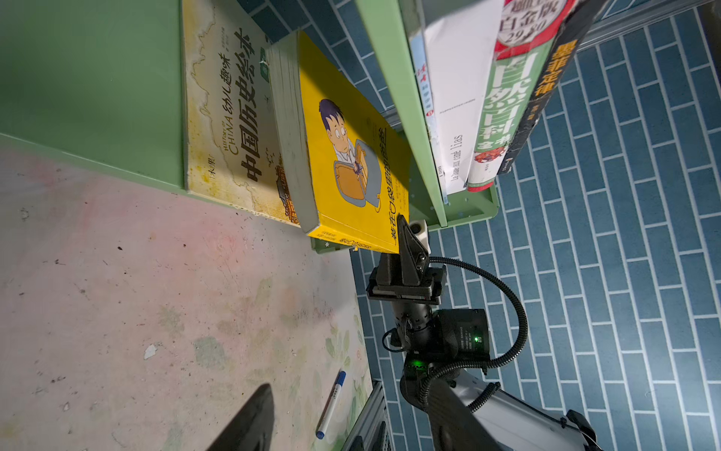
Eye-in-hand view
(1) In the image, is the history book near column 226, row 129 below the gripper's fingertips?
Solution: no
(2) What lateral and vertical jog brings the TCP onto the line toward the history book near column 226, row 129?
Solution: 9.8 centimeters to the left and 7.5 centimeters up
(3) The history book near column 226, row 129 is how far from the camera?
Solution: 20.4 centimeters
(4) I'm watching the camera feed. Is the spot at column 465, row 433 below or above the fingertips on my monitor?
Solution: below
